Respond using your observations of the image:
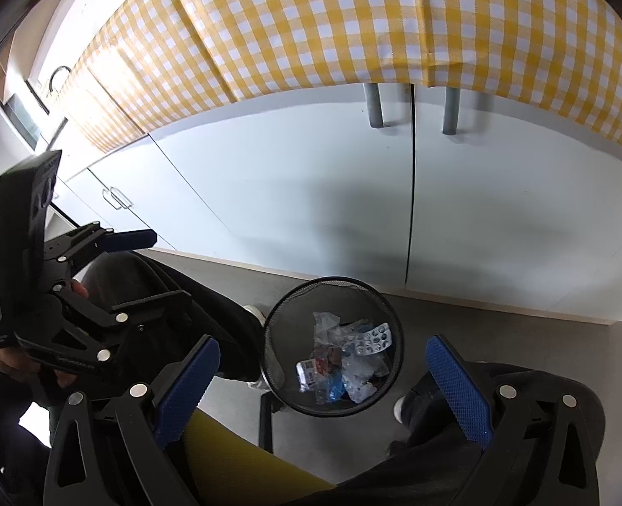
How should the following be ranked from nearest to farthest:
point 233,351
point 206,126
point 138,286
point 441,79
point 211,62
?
point 441,79 < point 211,62 < point 138,286 < point 206,126 < point 233,351

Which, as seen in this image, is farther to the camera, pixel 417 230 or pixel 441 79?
pixel 417 230

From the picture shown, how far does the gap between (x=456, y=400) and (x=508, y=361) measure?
725 mm

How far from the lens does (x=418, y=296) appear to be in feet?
2.23

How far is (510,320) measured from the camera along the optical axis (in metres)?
0.57

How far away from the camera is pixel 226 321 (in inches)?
20.14

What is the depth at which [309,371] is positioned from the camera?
0.51 meters

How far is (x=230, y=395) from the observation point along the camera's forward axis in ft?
2.47

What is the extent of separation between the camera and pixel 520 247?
1.117 ft

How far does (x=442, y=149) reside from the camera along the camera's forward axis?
0.27 meters

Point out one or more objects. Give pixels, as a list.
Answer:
- yellow chair seat (239, 462)

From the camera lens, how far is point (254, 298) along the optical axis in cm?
88.3

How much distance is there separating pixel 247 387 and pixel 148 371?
0.57m

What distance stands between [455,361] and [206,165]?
48.4cm

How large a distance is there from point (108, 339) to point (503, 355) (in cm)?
82.6

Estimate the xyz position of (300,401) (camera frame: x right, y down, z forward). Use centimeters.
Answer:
(-2.4, 30.7, 47.7)

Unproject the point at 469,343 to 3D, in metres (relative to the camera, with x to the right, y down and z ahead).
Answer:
(0.443, 0.251, 0.600)

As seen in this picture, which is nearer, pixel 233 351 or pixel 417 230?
pixel 417 230
